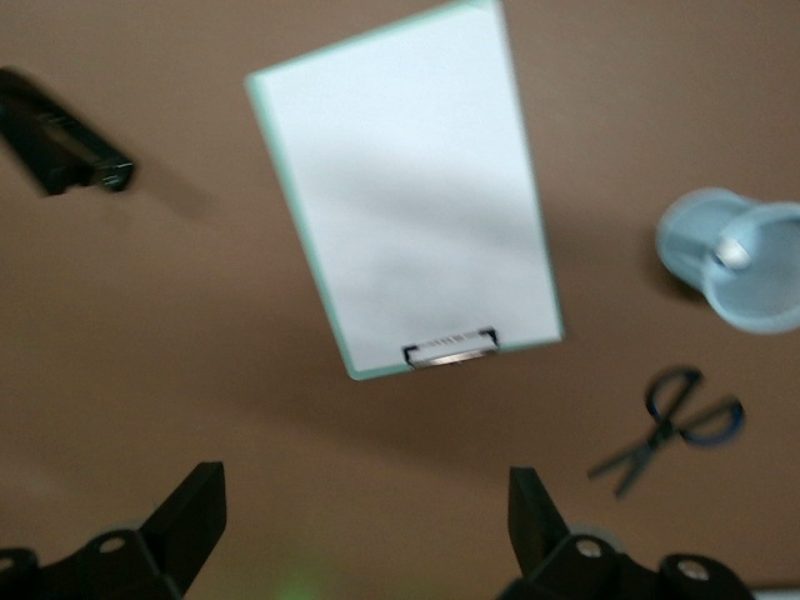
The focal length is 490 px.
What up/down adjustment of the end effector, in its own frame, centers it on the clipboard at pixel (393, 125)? up: 0.184 m
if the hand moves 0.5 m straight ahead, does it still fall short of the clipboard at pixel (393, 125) no
